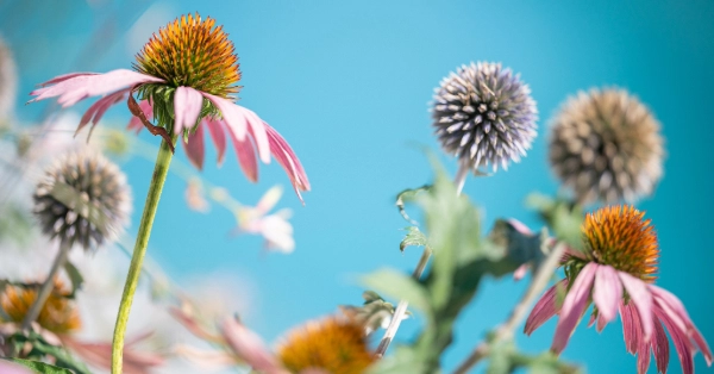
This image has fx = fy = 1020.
Which is farther away in this picture, the drooping petal at (89,86) or the thistle stem at (418,274)? Tell me briefly.
The thistle stem is further.

Judging by the image, how wide do you think the globe thistle flower head at (606,147) is, in centimetres? Tell me briefly.
Approximately 3.5 centimetres.

need width of the flower center disc at (192,56)
Give it in centimetres. Tell me briefly.
2.6 centimetres or so.

Which of the flower center disc at (192,56) and the globe thistle flower head at (606,147) is at the greater distance from the camera? Tell me briefly.
The flower center disc is deeper.

